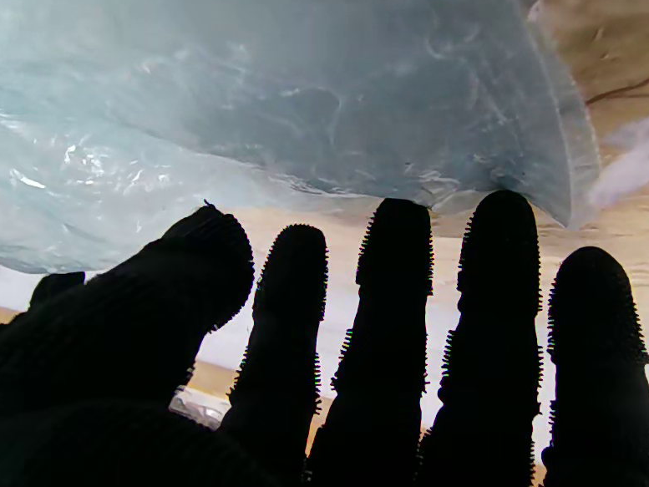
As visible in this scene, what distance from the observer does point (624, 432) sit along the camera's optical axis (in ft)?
0.285

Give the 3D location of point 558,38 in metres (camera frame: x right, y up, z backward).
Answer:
(0.032, 0.028, -0.059)

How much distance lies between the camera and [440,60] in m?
0.069

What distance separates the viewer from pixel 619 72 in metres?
0.062

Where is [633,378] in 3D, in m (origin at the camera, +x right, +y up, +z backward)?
(0.066, -0.029, -0.092)

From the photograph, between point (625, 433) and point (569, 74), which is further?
point (625, 433)

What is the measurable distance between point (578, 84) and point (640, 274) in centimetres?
12.4

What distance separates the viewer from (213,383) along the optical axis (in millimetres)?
642

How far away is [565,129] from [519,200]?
3.1cm

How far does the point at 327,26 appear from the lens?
0.224ft

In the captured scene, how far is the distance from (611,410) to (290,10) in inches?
3.78

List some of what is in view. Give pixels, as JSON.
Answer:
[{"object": "film", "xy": [189, 65]}]

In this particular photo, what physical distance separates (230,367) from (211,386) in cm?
4.3

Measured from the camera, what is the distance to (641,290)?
179mm

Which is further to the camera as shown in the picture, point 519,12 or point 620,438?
point 620,438

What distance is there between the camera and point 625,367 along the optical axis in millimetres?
93

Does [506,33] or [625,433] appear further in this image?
[625,433]

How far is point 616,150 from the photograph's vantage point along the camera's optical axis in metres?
0.082
